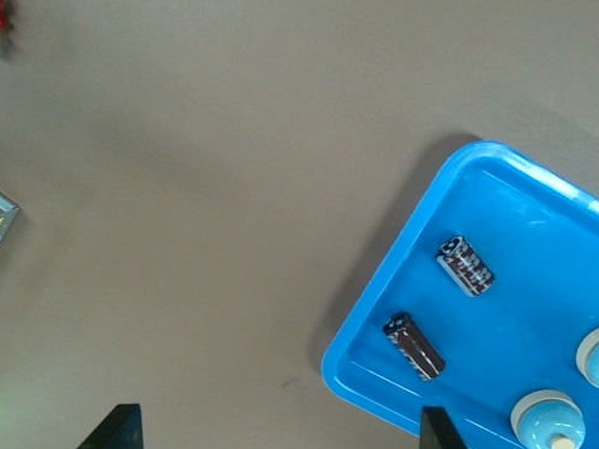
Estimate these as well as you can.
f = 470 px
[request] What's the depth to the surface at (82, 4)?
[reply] 39.5 cm
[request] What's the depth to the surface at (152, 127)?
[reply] 41.5 cm
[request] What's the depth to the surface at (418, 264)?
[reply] 42.1 cm
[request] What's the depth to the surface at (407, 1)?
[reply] 37.2 cm
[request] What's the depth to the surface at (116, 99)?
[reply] 41.2 cm
